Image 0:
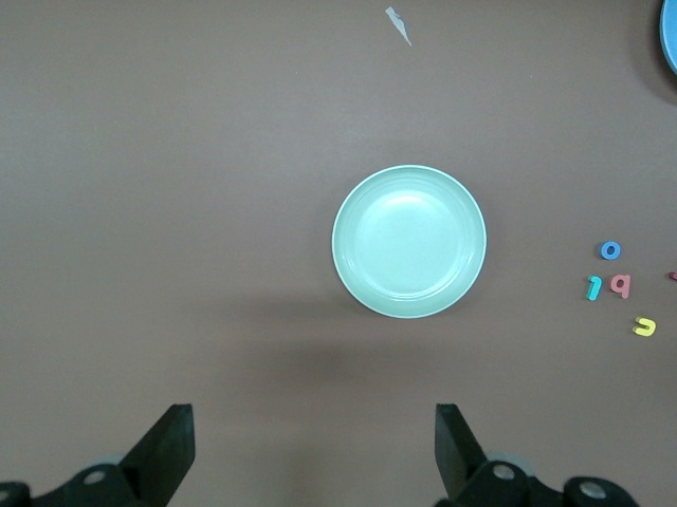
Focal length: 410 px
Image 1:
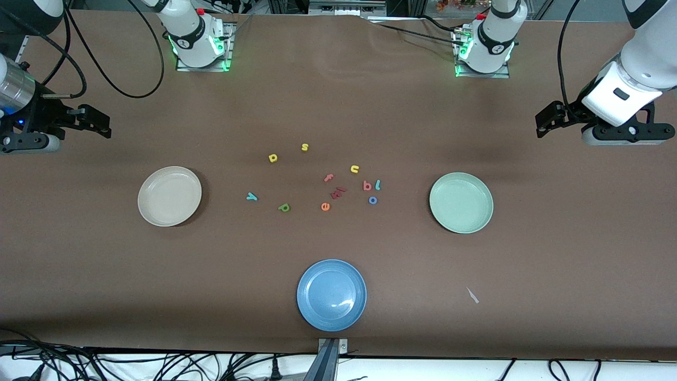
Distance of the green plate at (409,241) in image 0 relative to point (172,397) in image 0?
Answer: about 39.8 cm
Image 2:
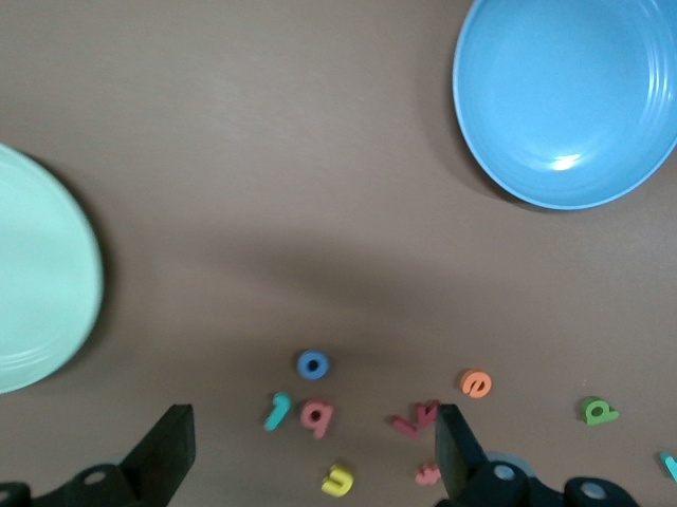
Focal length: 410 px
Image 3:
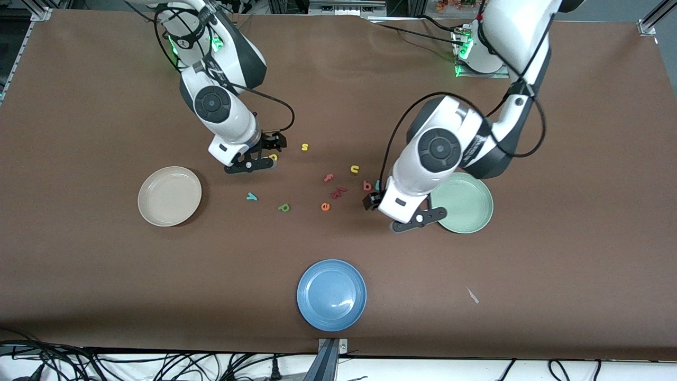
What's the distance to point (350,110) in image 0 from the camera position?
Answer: about 52.7 cm
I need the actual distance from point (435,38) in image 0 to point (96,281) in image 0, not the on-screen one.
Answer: about 55.4 cm
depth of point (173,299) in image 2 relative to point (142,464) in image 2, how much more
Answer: about 22.5 cm
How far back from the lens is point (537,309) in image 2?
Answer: about 37.0 cm
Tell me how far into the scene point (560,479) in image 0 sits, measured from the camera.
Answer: about 58.6 cm
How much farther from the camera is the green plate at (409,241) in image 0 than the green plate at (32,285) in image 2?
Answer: 22.2 cm
